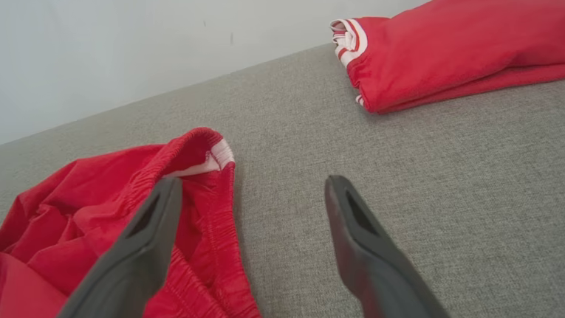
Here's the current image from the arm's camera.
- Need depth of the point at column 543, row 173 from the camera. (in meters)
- Approximately 0.190 meters.
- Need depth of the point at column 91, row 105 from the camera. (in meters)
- Approximately 0.630 meters.
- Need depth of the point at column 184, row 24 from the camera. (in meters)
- Approximately 0.549 meters.
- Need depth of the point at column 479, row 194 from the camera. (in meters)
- Approximately 0.190 meters.
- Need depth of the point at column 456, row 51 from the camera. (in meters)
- Approximately 0.250 meters.
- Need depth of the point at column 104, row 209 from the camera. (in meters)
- Approximately 0.188 meters.
